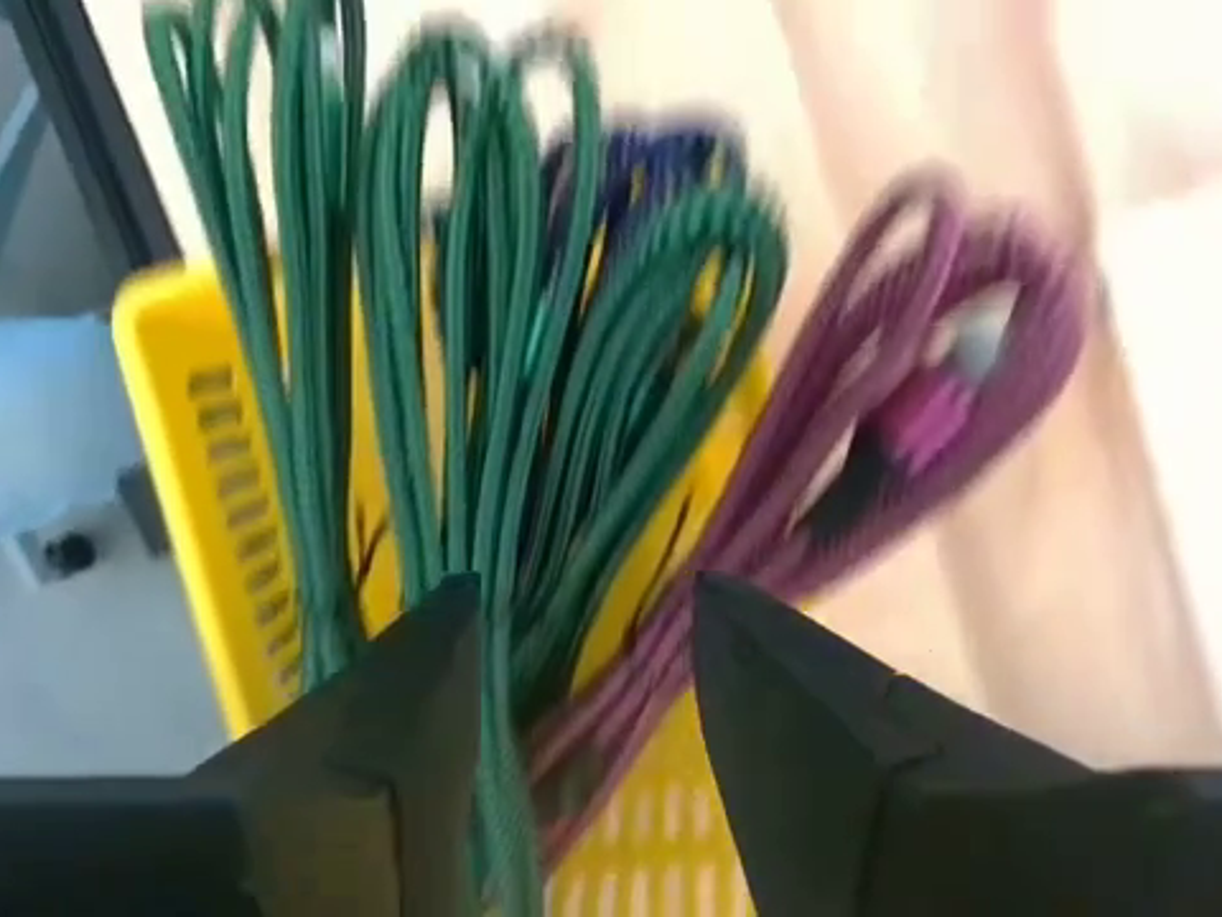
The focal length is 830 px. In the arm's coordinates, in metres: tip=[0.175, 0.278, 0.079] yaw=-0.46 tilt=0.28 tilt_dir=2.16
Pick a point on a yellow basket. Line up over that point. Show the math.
Yellow basket: pixel (650, 864)
Spot straight below the gripper: (616, 552)
Gap right in the picture ≈ 0.005 m
Gap up in the picture ≈ -0.085 m
Picture right, in the arm's axes = (cos(yaw), sin(yaw)) = (cos(-0.46), sin(-0.46)) = (0.896, -0.444)
Picture up, in the arm's axes = (-sin(yaw), cos(yaw)) = (0.444, 0.896)
Move = gap right · picture right + gap up · picture up = 0.005 · (0.896, -0.444) + (-0.085) · (0.444, 0.896) = (-0.033, -0.078) m
Target = tip + move = (0.175, 0.278) + (-0.033, -0.078) = (0.142, 0.200) m
Length of the move = √((-0.033)² + (-0.078)²) = 0.085 m
Lined up before the move (within 0.02 m)? 0.085 ≥ 0.02, so no
